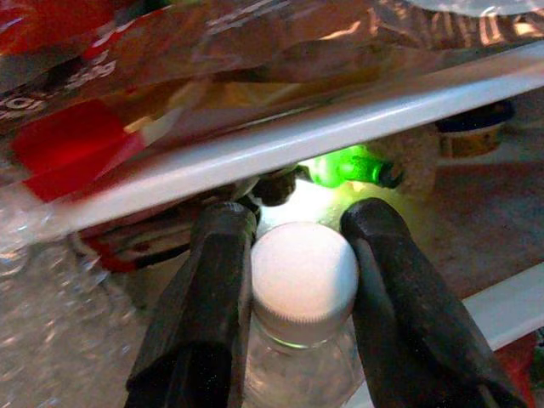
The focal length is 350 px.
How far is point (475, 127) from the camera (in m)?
0.412
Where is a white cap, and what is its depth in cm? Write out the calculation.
Pixel: (304, 269)
Edge pixels: (305, 223), (305, 343)
Apparent span = 343 - 223 = 120 px
Real span: about 2.8 cm
Depth = focal length * real span / apparent span = 350 * 2.8 / 120 = 8.2 cm
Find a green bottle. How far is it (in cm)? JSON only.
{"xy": [352, 163], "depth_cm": 41.2}
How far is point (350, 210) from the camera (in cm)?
9.2
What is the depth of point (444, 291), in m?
0.062
